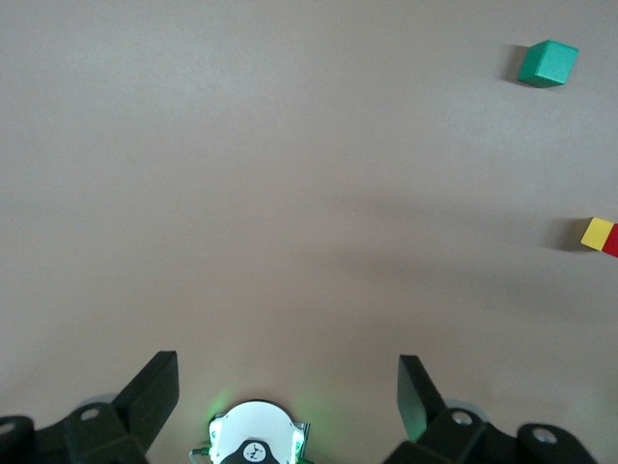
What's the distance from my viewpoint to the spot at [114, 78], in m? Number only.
0.568
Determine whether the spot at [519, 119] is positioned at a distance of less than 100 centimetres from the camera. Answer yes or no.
Yes
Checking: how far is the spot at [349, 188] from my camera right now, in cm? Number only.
62.4
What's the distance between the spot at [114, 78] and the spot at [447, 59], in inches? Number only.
20.2
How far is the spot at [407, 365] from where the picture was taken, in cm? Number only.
14.2
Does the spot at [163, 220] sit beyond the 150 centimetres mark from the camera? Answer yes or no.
No
